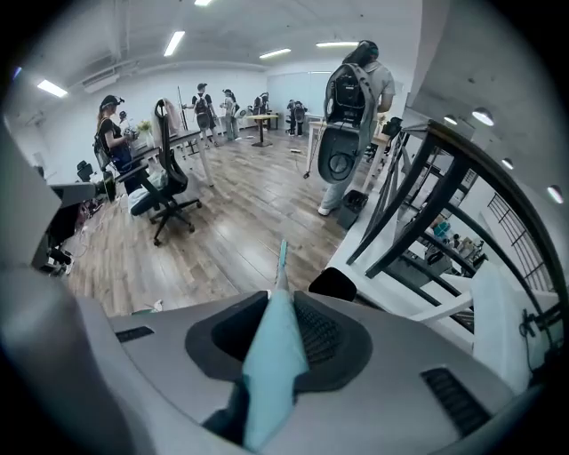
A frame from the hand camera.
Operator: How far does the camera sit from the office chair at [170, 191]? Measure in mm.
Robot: 943 millimetres
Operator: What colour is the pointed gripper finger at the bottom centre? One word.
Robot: Teal
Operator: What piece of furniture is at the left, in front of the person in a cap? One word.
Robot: Chair
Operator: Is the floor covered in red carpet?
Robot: No, it looks like wood.
